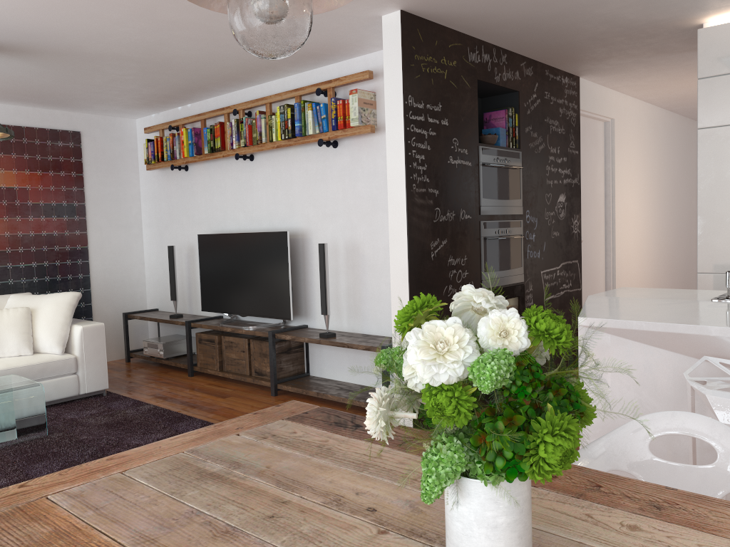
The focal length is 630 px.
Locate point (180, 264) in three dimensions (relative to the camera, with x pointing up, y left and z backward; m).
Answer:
(0.09, 1.84, -6.31)

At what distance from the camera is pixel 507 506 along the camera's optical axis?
2.97ft

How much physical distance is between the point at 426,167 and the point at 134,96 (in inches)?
123

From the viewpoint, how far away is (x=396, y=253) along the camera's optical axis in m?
3.76

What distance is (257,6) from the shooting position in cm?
115

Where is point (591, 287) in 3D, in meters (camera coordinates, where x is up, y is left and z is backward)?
(-0.13, -2.13, -5.95)

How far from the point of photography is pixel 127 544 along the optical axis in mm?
1099

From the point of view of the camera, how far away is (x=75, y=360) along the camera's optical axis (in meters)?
4.82

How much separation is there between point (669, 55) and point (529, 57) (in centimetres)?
110

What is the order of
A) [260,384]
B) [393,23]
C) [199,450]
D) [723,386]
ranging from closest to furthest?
[199,450], [723,386], [393,23], [260,384]

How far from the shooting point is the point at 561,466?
2.80 ft

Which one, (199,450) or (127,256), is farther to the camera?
(127,256)

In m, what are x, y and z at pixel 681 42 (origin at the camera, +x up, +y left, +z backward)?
(1.64, -2.24, -4.47)

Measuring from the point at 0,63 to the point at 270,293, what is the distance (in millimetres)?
2508

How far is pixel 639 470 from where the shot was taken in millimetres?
1806

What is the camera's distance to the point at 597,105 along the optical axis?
18.8ft

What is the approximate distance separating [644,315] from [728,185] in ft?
6.24

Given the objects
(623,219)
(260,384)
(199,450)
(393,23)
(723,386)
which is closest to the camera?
(199,450)

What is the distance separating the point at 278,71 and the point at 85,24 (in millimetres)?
1556

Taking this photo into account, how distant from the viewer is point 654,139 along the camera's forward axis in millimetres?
6945

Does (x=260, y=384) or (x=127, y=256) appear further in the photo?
(x=127, y=256)

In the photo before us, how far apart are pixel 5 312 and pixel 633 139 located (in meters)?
5.94

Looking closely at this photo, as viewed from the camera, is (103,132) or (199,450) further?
(103,132)
